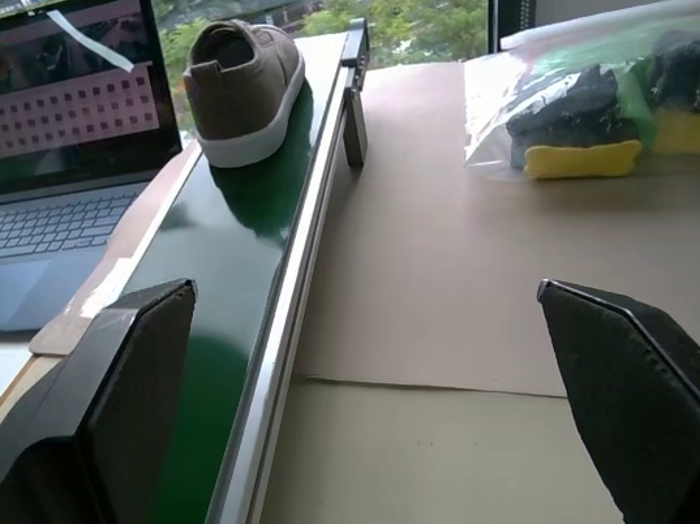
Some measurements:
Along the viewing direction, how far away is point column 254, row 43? 30.9 centimeters
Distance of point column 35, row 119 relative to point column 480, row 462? 63.7 centimeters
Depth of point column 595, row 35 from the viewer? 38.8 centimeters
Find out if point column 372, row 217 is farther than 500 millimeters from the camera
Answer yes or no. no
